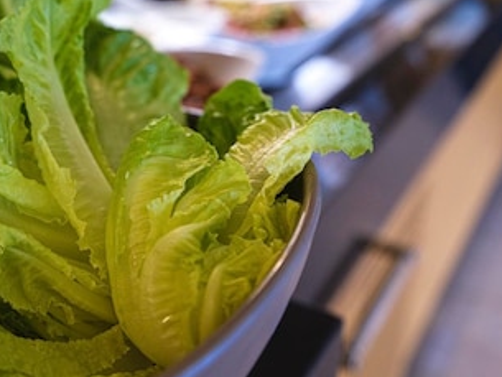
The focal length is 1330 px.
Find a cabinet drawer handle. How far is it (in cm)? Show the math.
Position in the image: (369, 295)
Opposite edges: (344, 366), (389, 244)
Apparent span = √((389 − 344)² + (366 − 244)²) = 130 px
Actual span ≈ 12.7 cm
Distance from the camera = focal length × actual span / apparent span = 1330 × 12.7 / 130 = 129.9 cm
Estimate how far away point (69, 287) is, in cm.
78.0
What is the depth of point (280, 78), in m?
1.346
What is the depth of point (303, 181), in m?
0.791
